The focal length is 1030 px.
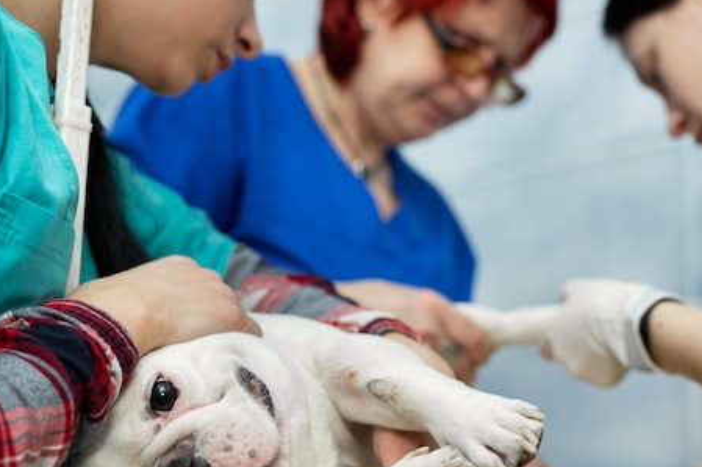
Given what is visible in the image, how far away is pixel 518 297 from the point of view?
204 cm

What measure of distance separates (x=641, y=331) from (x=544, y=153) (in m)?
0.99

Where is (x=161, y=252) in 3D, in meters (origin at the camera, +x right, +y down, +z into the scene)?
(-0.21, 0.02, 1.14)

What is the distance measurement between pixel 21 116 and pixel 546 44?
4.42 feet

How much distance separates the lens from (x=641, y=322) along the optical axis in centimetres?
109

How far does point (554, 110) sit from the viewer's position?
2.04 metres

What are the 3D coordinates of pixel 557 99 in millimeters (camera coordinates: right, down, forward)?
(407, -265, 2045)

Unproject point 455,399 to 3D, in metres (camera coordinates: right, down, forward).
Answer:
(0.08, 0.12, 0.75)

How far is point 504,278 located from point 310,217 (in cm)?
60

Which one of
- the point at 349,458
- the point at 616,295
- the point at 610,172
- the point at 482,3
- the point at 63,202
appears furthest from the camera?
the point at 610,172

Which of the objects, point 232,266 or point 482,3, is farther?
point 482,3

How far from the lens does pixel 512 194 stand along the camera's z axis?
2093mm

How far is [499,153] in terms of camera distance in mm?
2132

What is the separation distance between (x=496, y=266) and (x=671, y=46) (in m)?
0.89

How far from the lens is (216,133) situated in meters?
1.57

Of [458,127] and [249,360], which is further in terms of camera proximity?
[458,127]

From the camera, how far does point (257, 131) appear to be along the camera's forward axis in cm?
162

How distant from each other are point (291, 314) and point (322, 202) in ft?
1.97

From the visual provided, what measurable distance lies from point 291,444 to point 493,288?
1.32 meters

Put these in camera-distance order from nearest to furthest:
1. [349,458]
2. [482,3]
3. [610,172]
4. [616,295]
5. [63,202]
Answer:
1. [63,202]
2. [349,458]
3. [616,295]
4. [482,3]
5. [610,172]

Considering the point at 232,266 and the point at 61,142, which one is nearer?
the point at 61,142

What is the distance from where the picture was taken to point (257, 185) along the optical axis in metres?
1.60

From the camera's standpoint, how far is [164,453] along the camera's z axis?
75 centimetres
